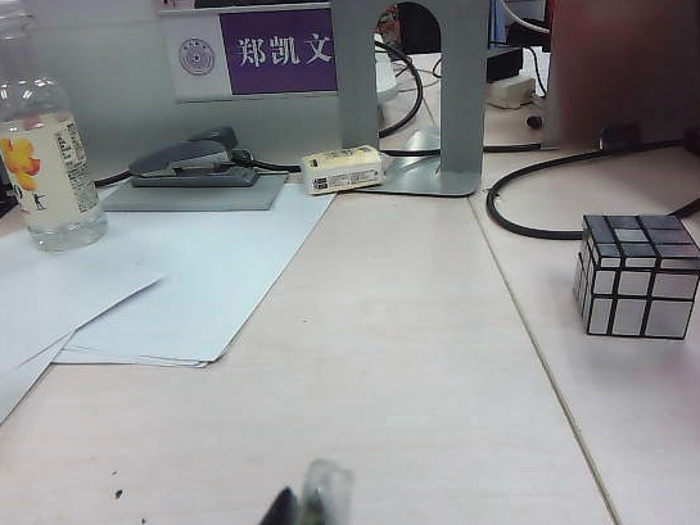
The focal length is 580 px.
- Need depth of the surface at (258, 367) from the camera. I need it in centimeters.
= 36.3
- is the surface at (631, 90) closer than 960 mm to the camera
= Yes
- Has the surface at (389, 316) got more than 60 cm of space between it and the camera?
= No
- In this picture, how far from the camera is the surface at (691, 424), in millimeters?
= 300
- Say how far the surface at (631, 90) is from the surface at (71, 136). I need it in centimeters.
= 57.0
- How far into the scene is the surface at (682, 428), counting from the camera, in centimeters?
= 29.8
